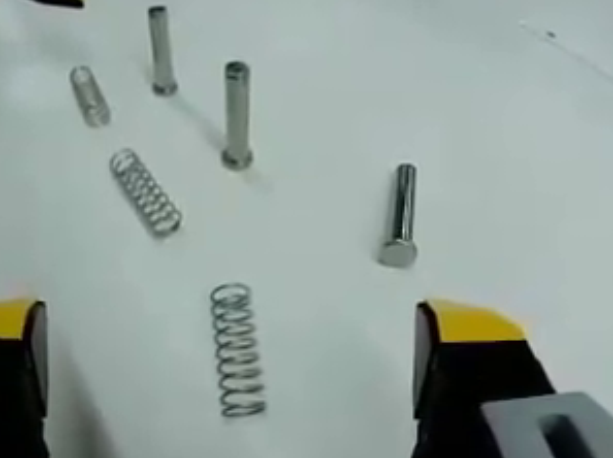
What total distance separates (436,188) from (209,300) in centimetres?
13.4

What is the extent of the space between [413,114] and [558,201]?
0.11m

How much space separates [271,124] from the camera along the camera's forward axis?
25.4cm

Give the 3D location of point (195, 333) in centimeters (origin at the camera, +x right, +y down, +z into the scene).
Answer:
(-4.2, 4.3, 16.7)

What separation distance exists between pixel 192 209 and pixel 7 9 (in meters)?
0.35

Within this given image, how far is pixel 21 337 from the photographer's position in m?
0.07

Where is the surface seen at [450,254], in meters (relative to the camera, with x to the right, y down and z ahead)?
(0.070, 0.015, 0.206)

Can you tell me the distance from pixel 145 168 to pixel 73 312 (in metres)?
0.09

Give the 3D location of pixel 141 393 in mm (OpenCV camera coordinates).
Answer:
(-57, 64, 147)

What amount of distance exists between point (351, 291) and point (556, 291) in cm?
10.8

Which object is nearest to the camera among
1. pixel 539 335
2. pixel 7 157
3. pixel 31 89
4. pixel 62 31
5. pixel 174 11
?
pixel 539 335

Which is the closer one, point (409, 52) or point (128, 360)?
point (128, 360)

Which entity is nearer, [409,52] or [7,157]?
[7,157]

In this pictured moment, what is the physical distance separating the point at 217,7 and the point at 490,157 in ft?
0.90

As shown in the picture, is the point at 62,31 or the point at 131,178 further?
the point at 62,31

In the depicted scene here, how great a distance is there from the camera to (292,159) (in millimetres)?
236

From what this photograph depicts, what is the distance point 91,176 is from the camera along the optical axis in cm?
21.0

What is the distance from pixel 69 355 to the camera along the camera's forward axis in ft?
0.49

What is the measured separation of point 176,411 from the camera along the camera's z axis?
5.73 inches

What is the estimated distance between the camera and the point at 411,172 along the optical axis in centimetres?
22.5

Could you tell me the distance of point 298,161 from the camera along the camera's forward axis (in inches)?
9.29

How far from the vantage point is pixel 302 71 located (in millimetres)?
296

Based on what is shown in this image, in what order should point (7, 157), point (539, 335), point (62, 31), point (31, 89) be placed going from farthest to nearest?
point (62, 31)
point (31, 89)
point (7, 157)
point (539, 335)
